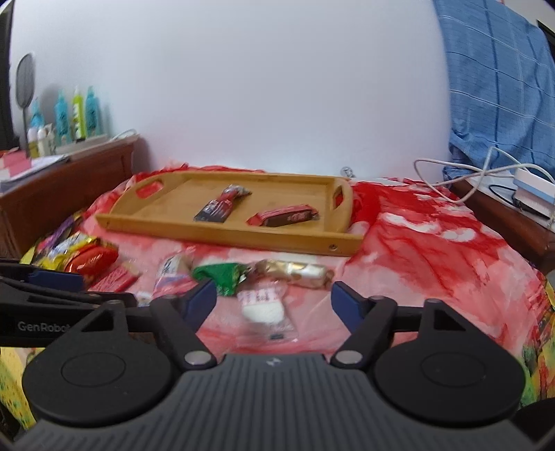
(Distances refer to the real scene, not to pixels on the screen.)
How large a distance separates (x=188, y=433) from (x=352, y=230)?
0.284 m

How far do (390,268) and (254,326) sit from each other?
0.504 ft

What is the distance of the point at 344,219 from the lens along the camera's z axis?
0.939ft

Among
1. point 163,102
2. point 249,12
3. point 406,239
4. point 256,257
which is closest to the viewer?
point 256,257

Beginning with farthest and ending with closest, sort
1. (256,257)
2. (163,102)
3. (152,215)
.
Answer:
(163,102)
(152,215)
(256,257)

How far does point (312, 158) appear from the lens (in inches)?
27.22

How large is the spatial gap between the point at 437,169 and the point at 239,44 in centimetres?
65.1

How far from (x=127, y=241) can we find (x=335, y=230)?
26.7 centimetres

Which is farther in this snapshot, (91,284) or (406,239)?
(406,239)

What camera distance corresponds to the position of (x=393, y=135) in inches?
24.59

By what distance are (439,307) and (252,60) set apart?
70.7 cm

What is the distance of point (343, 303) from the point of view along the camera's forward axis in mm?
111

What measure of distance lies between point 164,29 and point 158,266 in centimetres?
73.1

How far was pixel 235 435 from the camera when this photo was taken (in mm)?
33

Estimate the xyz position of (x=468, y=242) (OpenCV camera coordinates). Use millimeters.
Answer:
(278, 30, 296)

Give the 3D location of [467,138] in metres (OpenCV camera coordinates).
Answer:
(0.480, -0.207, 0.489)

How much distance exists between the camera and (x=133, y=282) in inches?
9.25

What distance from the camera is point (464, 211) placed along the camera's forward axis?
0.415 meters

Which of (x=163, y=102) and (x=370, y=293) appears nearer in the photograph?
(x=370, y=293)

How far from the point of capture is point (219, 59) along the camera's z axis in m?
0.604

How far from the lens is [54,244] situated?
290 mm

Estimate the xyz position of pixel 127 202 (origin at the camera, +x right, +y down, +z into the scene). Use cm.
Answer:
(-23.8, -3.1, 37.0)

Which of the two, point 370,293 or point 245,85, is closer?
point 370,293
